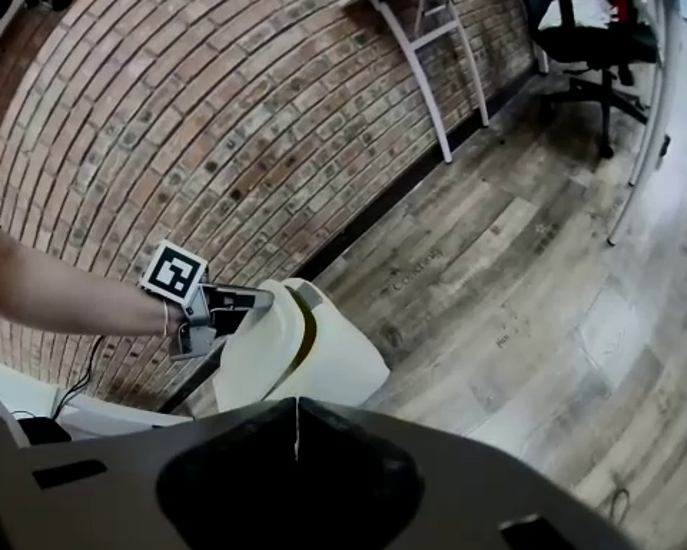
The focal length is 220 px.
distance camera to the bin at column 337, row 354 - 14.1 inches
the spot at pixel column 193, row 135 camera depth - 18.1 inches
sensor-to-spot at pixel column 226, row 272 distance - 29.5 inches
